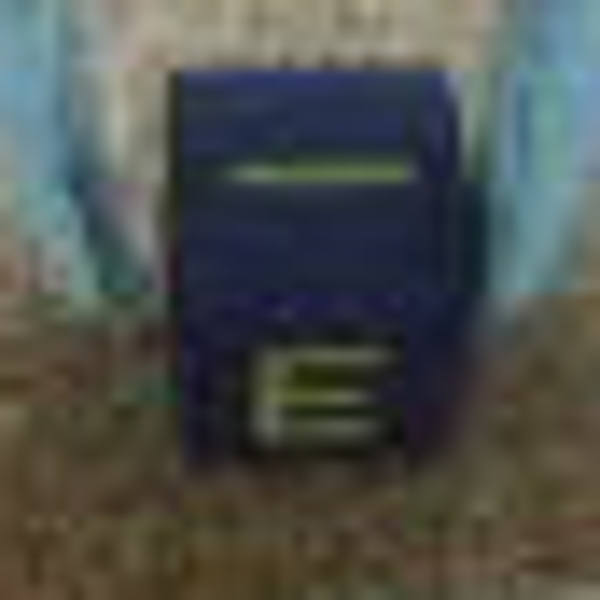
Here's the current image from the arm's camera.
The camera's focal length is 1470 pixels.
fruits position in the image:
not in view
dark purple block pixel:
(313, 272)
